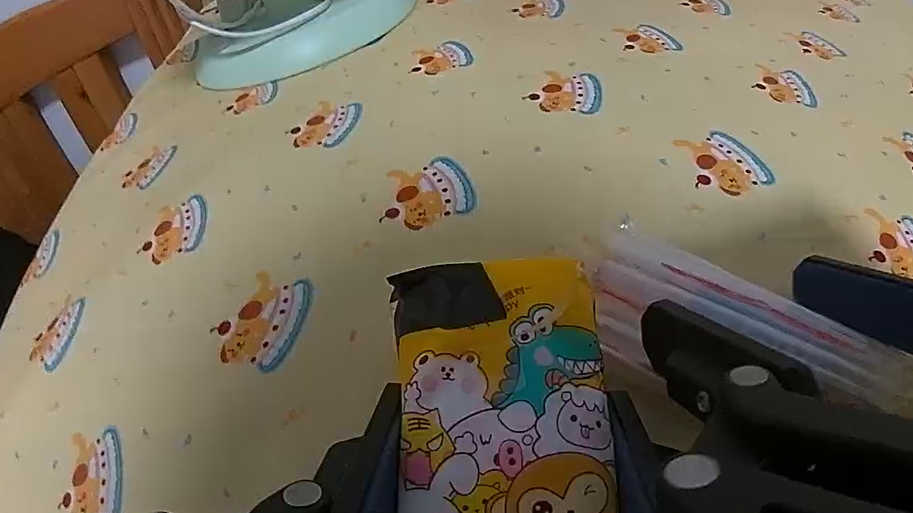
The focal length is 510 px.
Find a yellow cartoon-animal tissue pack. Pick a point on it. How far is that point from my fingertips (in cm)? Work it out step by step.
Where the fingertips would meet: at (502, 401), depth: about 13.1 cm
Yellow cartoon-animal tissue pack: at (507, 461), depth: about 9.6 cm
Forward = object depth - fingertip depth = 9.6 - 13.1 = -3.5 cm
Right of the fingertips: about 0.1 cm
Down from the fingertips: about 0.3 cm
Total distance = sqrt(forward^2 + right^2 + down^2) = sqrt((-3.5)^2 + 0.1^2 + 0.3^2) = 3.5 cm
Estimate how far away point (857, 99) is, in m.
0.215
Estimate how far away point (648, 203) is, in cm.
17.6
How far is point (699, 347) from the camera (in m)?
0.100
